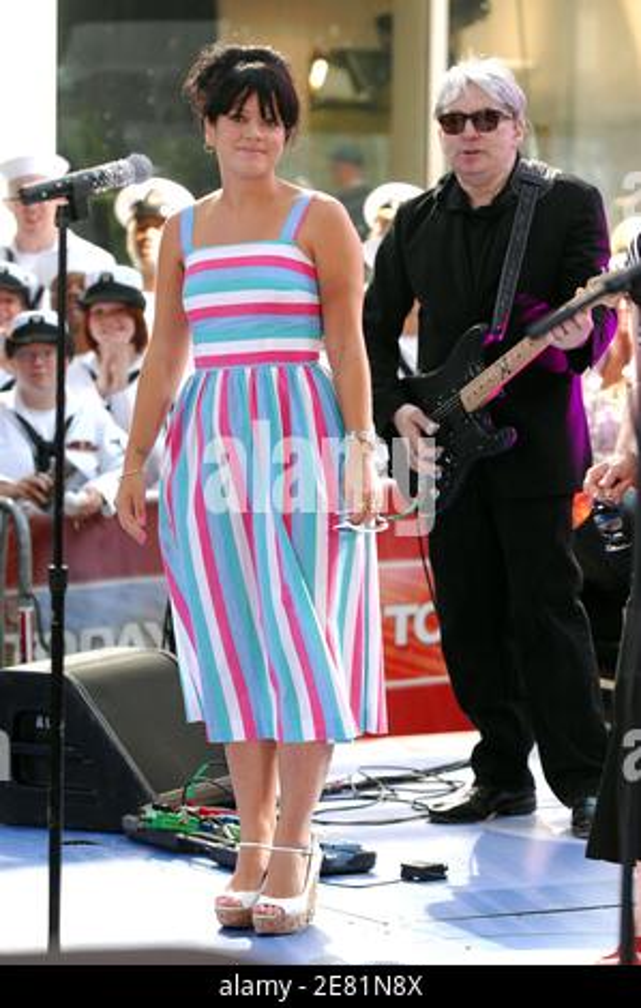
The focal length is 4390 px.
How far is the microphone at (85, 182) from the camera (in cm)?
928.9
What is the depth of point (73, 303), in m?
17.031
